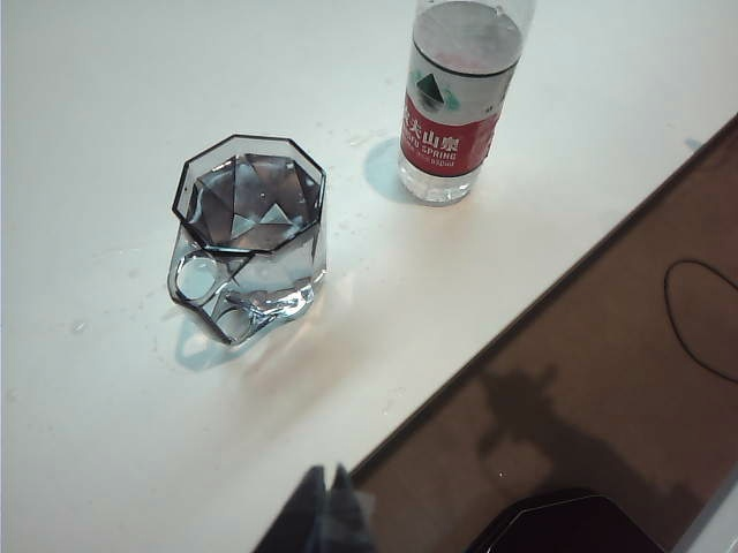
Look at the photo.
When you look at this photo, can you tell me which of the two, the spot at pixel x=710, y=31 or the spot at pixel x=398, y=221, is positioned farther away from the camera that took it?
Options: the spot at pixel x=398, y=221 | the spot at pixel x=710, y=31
the spot at pixel x=710, y=31
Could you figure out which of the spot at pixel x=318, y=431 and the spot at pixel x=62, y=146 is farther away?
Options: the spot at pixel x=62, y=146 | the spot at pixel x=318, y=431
the spot at pixel x=62, y=146
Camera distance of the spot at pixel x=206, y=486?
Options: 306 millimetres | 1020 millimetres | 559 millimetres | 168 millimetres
306 millimetres
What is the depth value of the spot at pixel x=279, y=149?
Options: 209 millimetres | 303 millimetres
303 millimetres
